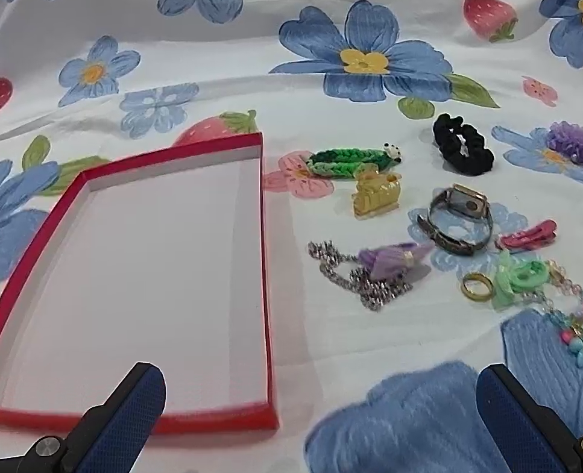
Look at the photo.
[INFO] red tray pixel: (116, 281)
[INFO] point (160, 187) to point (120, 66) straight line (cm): 29.5
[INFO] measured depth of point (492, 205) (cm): 29.7
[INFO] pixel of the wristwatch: (456, 220)
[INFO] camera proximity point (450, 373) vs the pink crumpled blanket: not in view
